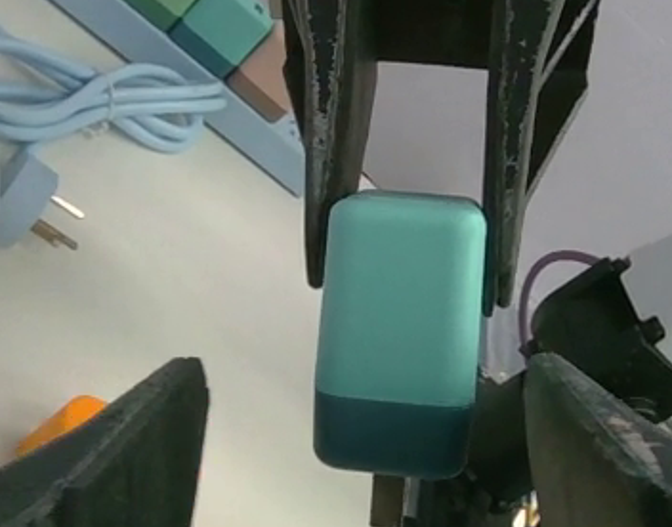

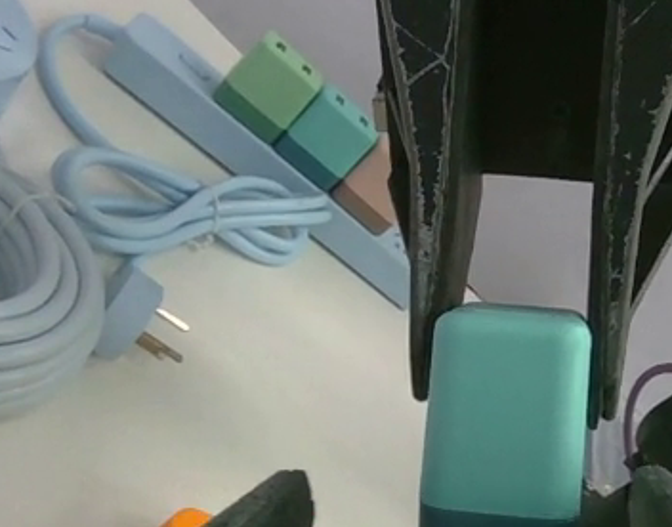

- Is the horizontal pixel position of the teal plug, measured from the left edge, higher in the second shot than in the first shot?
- yes
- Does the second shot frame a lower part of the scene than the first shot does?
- no
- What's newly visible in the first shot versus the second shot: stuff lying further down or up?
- down
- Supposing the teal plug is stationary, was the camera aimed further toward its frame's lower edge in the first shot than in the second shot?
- yes
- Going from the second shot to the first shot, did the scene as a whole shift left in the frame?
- yes
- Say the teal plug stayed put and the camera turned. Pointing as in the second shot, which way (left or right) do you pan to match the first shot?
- right
